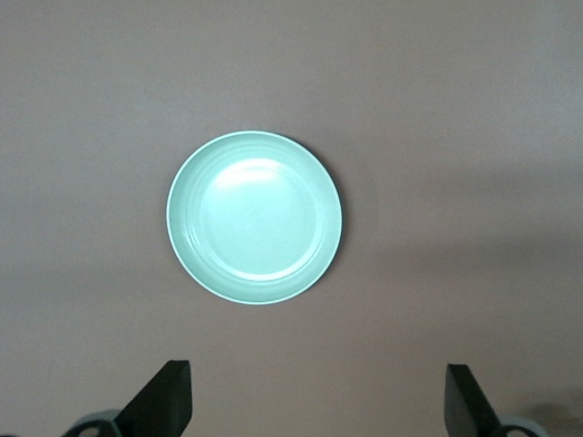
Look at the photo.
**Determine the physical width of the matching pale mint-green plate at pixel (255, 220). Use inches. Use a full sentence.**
The matching pale mint-green plate at pixel (255, 220) measures 8 inches across.

